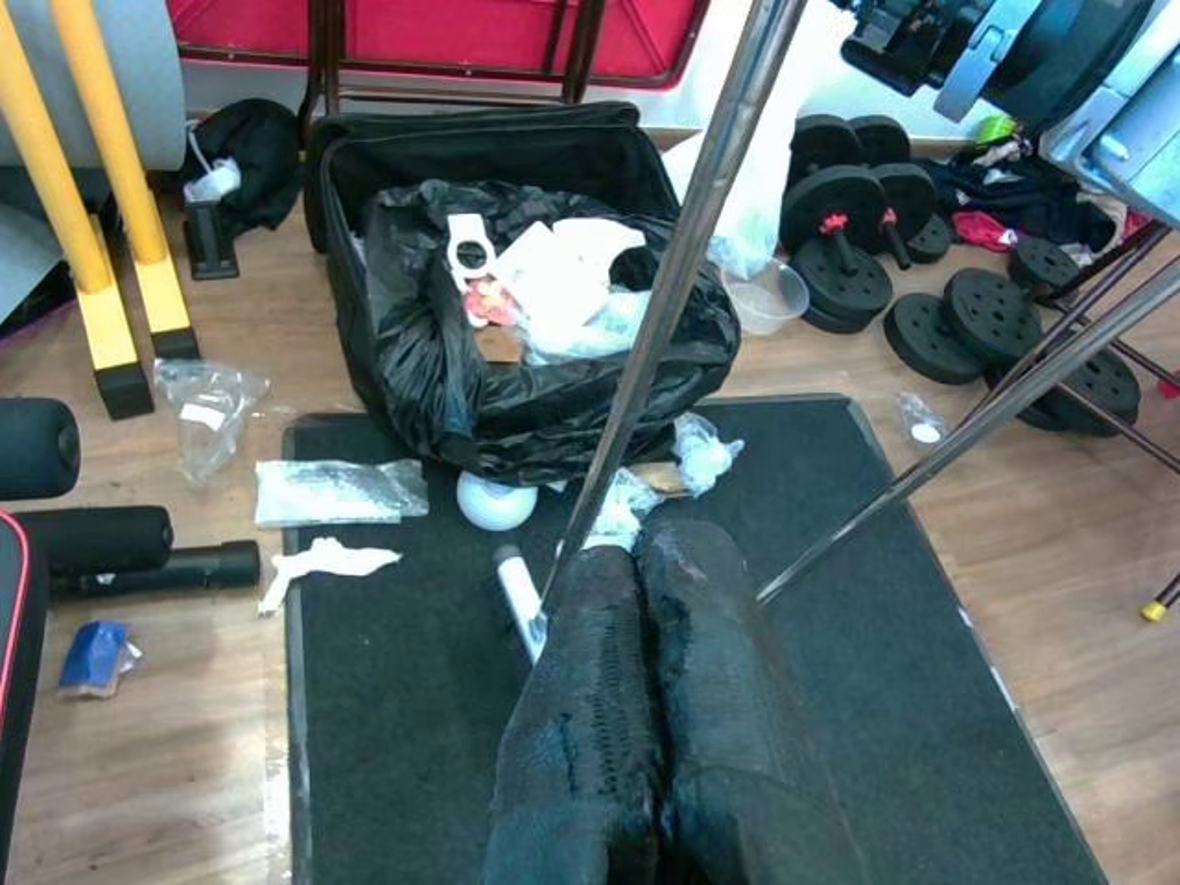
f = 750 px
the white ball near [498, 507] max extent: 90 mm.
